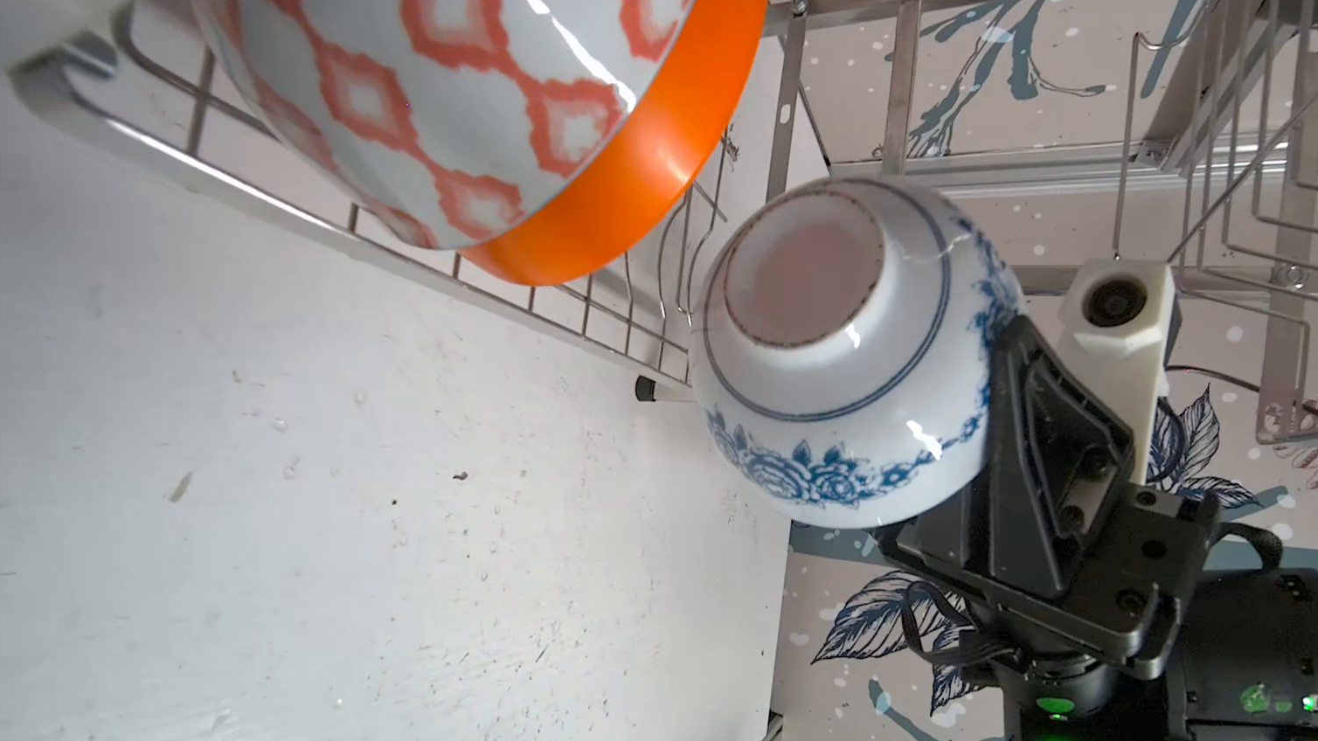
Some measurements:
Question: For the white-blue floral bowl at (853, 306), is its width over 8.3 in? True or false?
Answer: False

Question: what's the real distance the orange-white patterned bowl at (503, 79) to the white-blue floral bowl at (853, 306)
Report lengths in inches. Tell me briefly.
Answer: It's about 3.9 in.

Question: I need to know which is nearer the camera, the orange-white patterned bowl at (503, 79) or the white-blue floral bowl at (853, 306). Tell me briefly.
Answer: It's the orange-white patterned bowl.

